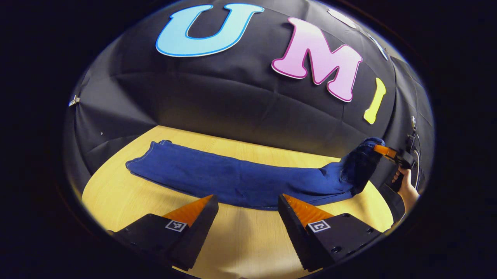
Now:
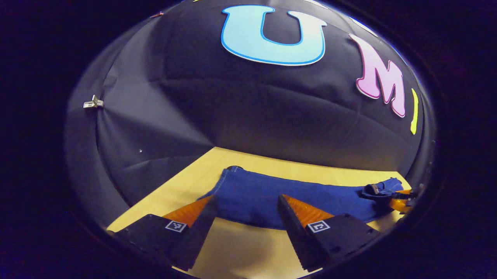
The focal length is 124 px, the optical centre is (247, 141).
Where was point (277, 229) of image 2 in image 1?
[175, 188]
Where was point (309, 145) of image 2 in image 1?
[228, 123]
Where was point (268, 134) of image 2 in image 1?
[191, 113]
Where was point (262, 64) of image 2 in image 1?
[181, 57]
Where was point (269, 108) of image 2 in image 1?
[188, 91]
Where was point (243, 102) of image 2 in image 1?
[169, 88]
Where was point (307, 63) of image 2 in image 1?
[220, 50]
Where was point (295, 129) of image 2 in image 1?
[211, 108]
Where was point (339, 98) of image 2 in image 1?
[252, 78]
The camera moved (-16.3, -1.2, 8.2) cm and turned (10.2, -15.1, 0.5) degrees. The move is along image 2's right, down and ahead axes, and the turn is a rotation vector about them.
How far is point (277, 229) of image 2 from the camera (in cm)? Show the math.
Same point in image 1: (175, 188)
Lens distortion: too large to triangulate
Depth by eye ≈ 17.2 cm
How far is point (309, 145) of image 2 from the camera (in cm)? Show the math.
Same point in image 1: (228, 123)
Lens distortion: too large to triangulate
Depth by eye ≈ 39.0 cm
